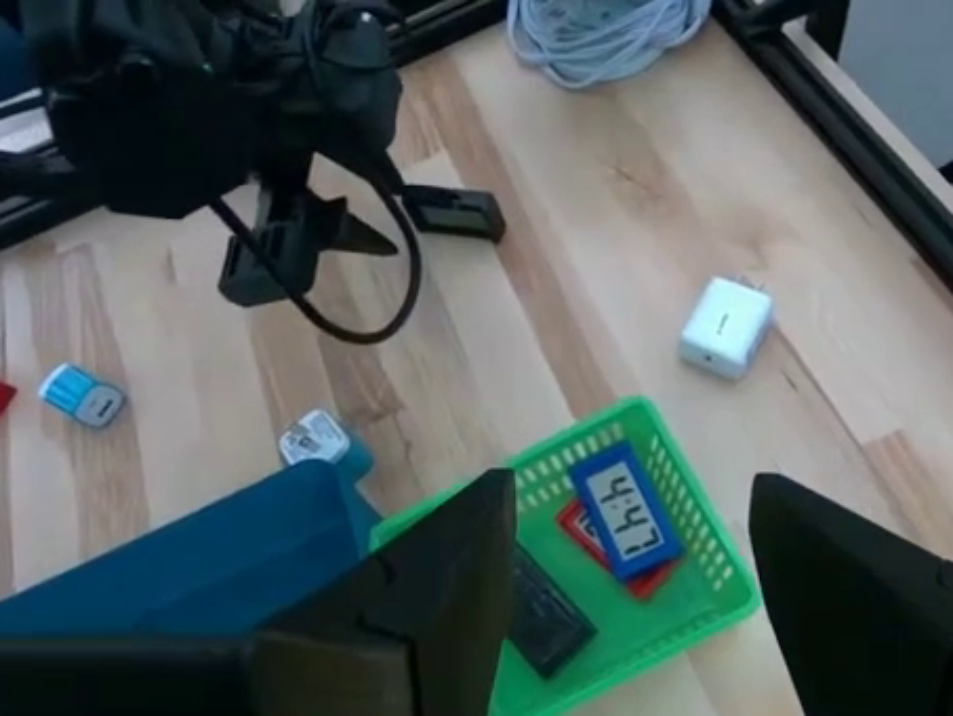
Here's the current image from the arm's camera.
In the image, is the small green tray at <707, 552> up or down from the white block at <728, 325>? down
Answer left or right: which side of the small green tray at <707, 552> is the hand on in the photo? left
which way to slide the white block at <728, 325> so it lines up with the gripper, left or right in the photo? left
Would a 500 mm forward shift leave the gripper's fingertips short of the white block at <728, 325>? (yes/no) no
